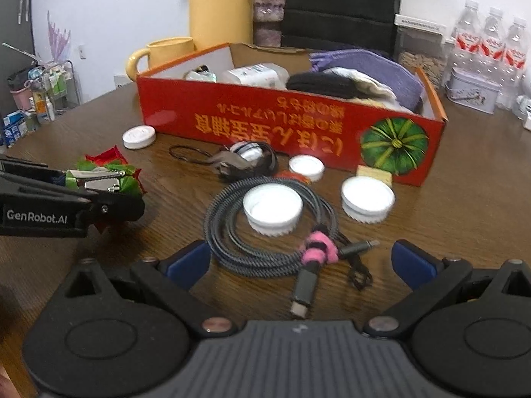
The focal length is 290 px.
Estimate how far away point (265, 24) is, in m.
0.613
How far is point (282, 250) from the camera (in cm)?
18.6
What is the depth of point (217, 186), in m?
0.238
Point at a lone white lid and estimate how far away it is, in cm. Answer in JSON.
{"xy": [138, 136], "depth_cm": 28.3}
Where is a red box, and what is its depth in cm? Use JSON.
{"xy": [287, 134], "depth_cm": 26.2}
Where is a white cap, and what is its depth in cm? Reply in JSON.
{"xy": [273, 209], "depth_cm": 19.6}
